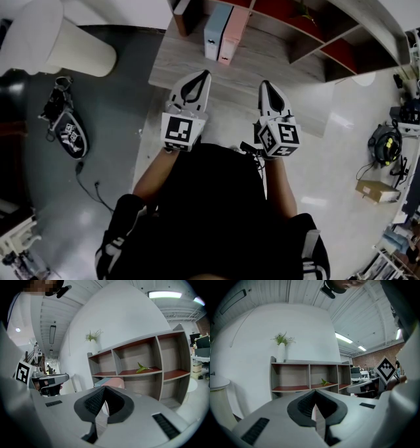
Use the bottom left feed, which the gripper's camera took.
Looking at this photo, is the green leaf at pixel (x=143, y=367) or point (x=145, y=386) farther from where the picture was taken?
point (x=145, y=386)
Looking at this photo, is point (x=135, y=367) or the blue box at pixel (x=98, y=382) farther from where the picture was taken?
point (x=135, y=367)
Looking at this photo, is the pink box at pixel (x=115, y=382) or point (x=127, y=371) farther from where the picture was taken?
point (x=127, y=371)
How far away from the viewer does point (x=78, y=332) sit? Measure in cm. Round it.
93 centimetres
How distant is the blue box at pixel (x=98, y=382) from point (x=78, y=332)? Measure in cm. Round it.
116 centimetres
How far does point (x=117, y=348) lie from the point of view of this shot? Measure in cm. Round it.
37 centimetres
